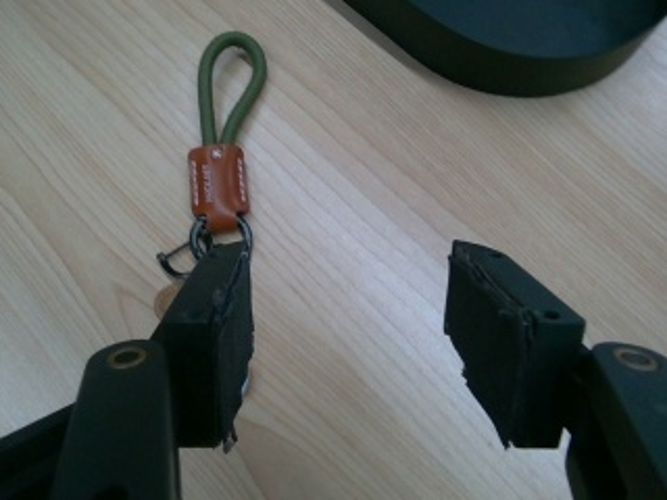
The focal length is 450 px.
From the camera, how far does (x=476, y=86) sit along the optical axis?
0.740ft

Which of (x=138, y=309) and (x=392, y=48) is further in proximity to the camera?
(x=392, y=48)

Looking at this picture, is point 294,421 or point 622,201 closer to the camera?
point 294,421

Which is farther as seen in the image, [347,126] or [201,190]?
[347,126]

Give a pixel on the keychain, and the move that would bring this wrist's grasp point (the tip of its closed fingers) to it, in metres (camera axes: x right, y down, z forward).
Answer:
(217, 178), offset (-0.055, -0.038, 0.087)

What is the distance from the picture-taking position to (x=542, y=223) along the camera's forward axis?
0.210 meters

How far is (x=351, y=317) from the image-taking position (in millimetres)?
196

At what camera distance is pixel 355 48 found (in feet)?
0.769

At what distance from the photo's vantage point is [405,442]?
0.600 ft

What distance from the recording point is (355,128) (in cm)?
22.1

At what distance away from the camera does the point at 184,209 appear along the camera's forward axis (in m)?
0.208

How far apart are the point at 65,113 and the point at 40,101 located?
16mm

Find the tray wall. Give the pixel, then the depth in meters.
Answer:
(515, 63), 0.206 meters

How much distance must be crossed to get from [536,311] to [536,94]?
0.611ft

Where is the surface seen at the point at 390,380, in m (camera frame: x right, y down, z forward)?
(0.023, 0.054, 0.189)

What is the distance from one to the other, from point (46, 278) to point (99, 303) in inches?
1.10

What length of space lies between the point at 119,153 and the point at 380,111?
0.424 feet

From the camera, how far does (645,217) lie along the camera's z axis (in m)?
0.212

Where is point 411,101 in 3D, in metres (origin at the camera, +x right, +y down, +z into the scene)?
(0.038, -0.074, 0.226)
